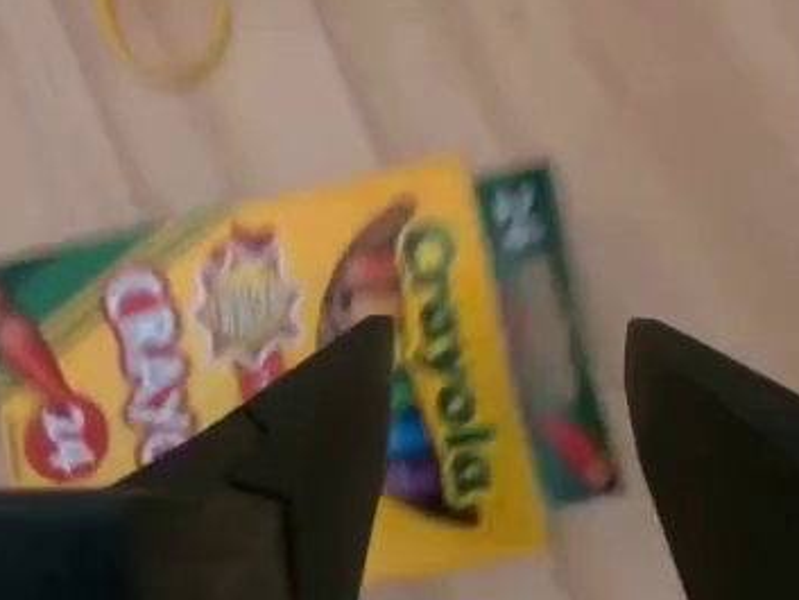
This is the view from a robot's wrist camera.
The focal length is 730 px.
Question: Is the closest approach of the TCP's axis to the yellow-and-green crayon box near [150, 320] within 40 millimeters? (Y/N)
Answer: N.

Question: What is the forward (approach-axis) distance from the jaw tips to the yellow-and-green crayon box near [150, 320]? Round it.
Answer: 2 centimeters.

